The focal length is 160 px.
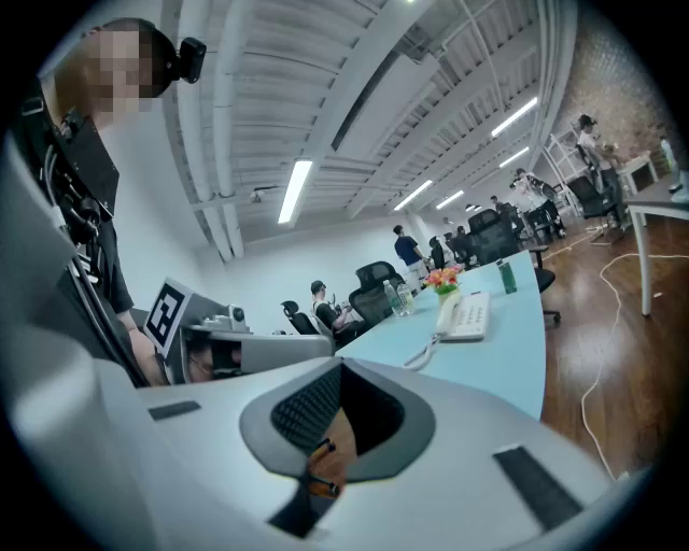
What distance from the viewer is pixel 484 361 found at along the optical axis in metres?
0.277

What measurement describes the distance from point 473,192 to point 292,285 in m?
5.824

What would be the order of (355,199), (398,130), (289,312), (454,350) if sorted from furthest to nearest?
(355,199) > (398,130) > (289,312) > (454,350)

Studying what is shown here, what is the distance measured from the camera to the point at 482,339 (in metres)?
0.348

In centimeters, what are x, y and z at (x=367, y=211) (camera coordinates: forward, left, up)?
(411.5, -58.2, 165.2)

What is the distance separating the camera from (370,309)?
3.401 ft

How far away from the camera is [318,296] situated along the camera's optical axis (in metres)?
1.832

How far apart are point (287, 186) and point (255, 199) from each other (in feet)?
1.427

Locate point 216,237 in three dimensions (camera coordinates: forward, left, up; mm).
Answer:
(1967, 1861, 531)

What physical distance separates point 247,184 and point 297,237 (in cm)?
144.4

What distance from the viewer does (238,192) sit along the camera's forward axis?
202.9 cm

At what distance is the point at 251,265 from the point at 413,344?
9.977 ft

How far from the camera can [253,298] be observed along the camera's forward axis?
266.2 centimetres

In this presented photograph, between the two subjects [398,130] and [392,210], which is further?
[392,210]

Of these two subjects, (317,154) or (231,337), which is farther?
(317,154)

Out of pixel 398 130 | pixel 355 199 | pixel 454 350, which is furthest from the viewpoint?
pixel 355 199

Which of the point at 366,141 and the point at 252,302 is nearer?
the point at 366,141

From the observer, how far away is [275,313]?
8.961ft

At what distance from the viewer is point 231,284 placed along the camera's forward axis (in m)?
2.570

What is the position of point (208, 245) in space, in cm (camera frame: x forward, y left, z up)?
(245.8, 253.1, 51.8)

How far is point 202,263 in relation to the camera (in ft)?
7.879

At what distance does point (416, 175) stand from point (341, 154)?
275.2 centimetres

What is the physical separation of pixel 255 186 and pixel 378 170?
7.423ft
